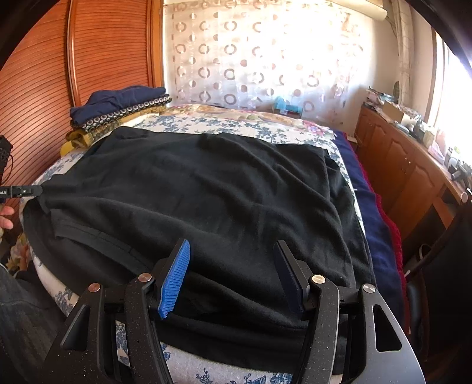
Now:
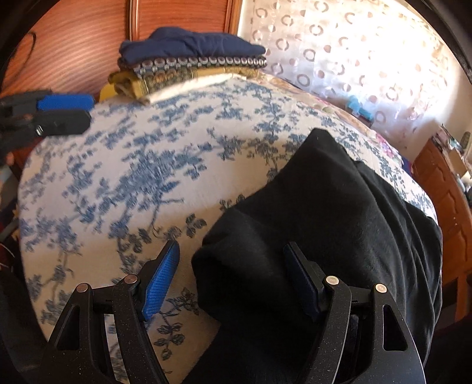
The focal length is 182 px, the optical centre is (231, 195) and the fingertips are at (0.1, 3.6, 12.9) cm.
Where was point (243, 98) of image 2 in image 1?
[153, 128]
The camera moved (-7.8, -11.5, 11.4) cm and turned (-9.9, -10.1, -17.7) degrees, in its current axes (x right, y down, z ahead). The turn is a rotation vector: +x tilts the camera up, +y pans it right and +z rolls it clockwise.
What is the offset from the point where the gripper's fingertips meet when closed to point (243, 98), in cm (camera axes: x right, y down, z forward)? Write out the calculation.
In image 1: (153, 128)
Lens distortion: too large to triangulate
Estimated depth ≈ 27.9 cm
Right of the camera ≈ 2.1 cm
Down from the camera ≈ -16.6 cm
Offset = (right, down, depth) − fingertips = (2.1, -16.6, 27.9) − (0.1, 3.6, 12.9) = (2.0, -20.2, 15.0) cm
Is that point where the fingertips would close? no
